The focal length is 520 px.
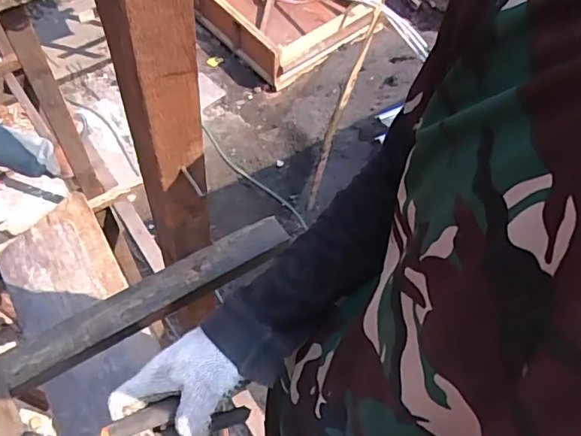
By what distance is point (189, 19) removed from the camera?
0.383 m

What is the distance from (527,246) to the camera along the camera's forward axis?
20.7 centimetres

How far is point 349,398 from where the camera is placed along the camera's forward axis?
0.377 m

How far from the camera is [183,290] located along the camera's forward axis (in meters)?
0.649

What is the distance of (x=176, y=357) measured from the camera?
425mm

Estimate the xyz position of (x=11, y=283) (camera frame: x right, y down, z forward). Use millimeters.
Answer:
(-753, 176, 1390)

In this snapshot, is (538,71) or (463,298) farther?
(463,298)

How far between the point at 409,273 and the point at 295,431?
0.919 ft

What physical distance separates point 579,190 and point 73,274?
4.592ft

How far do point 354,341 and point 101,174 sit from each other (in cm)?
140.6

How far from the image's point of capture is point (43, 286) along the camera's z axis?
1.379m

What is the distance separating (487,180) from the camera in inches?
9.14

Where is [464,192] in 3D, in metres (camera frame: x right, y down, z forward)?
(0.082, -0.012, 0.245)

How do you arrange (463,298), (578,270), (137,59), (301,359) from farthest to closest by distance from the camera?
(301,359)
(137,59)
(463,298)
(578,270)

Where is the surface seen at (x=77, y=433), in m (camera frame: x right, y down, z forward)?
(-0.504, 0.510, 1.221)

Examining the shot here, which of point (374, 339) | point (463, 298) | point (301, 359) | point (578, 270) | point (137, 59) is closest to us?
point (578, 270)

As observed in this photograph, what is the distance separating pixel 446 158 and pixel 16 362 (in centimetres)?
54.5

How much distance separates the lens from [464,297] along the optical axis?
0.793ft

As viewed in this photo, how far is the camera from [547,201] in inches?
7.81

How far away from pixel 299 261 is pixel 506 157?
0.804 feet

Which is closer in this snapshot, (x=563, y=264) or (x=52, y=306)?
(x=563, y=264)

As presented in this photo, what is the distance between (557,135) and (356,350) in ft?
0.700

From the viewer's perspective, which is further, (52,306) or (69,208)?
(69,208)
